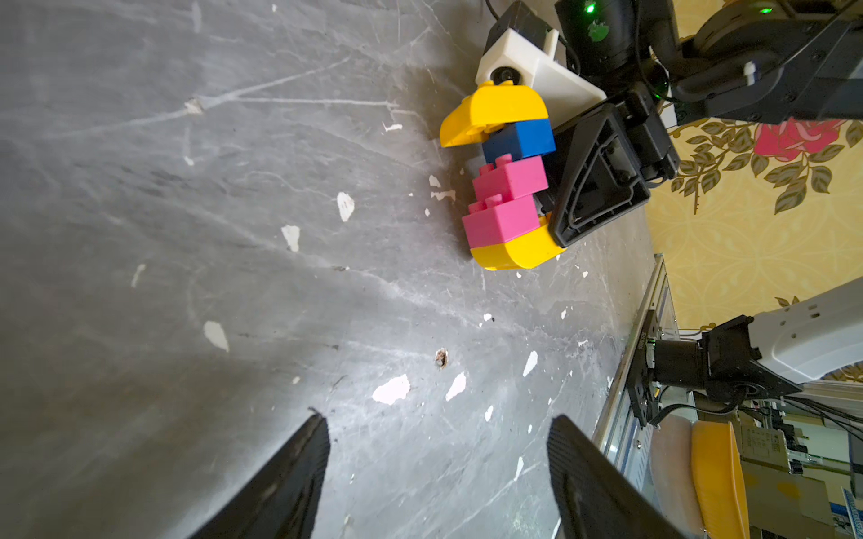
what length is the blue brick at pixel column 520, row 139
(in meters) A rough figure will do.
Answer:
Around 0.04 meters long.
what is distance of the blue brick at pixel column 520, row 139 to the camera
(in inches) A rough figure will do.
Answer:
7 inches or so.
